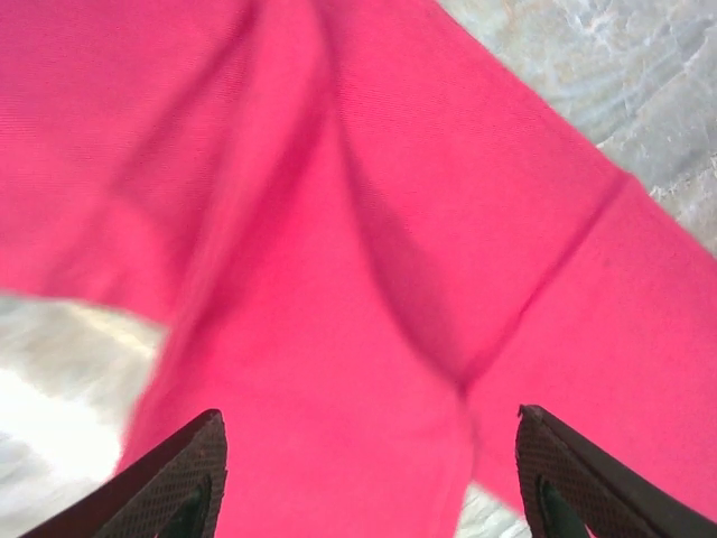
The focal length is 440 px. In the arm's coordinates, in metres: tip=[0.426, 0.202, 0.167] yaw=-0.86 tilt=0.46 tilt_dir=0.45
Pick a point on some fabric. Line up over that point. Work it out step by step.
Fabric: pixel (384, 254)
Where the gripper would land: (333, 328)
Error right in the image ≈ 0.029 m
Error up in the image ≈ 0.042 m
Image right, in the arm's axes = (cos(yaw), sin(yaw)) = (cos(-0.86), sin(-0.86)) = (0.652, -0.758)
Image up, in the arm's axes = (-sin(yaw), cos(yaw)) = (0.758, 0.652)
Move = error right · image right + error up · image up = 0.029 · (0.652, -0.758) + 0.042 · (0.758, 0.652) = (0.051, 0.005) m
Goal = tip + move = (0.426, 0.202) + (0.051, 0.005) = (0.477, 0.207) m
Distance to move = √(0.051² + 0.005²) = 0.051 m
Already lined up (within 0.02 m)? 0.051 ≥ 0.02, so no
